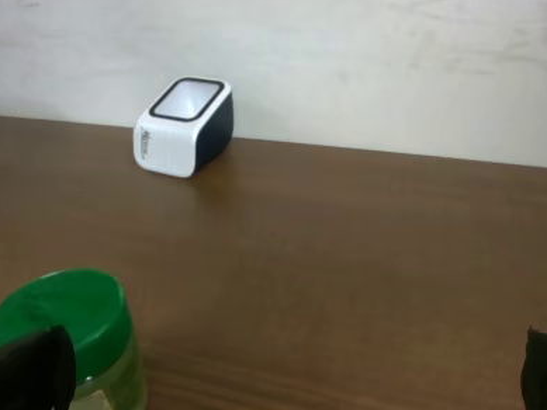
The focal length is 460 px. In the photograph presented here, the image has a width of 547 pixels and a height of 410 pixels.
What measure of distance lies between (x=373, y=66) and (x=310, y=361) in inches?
15.42

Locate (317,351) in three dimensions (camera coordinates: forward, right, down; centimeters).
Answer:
(32.0, 3.1, 10.2)

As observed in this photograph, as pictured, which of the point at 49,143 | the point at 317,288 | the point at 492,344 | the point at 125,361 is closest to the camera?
the point at 125,361

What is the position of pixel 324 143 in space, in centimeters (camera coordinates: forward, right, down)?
(63.5, 7.1, -8.6)

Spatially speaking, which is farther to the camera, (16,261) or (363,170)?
(363,170)

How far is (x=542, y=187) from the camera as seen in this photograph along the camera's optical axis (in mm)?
525

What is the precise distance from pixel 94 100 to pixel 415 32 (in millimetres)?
472

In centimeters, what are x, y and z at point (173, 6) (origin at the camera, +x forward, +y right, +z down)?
(59.4, -13.1, -26.2)

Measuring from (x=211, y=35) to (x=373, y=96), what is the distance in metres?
0.23

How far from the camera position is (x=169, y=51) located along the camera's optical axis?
0.63 metres

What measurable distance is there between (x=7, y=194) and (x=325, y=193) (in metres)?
0.36

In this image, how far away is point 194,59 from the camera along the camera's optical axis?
0.62 metres

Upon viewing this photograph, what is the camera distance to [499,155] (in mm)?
579

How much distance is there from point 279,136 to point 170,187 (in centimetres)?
18.7

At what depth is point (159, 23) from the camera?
610 mm

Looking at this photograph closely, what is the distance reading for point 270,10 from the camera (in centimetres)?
56.6

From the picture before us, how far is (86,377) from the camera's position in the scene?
22.7cm

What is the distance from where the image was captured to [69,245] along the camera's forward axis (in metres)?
0.43

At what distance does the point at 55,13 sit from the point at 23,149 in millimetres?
199

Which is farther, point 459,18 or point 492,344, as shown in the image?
point 459,18

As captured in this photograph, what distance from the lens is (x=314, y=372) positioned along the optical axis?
0.30 m

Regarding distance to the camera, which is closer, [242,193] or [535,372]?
[535,372]

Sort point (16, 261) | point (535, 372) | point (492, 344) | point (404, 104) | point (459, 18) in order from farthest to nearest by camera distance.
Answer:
1. point (404, 104)
2. point (459, 18)
3. point (16, 261)
4. point (492, 344)
5. point (535, 372)
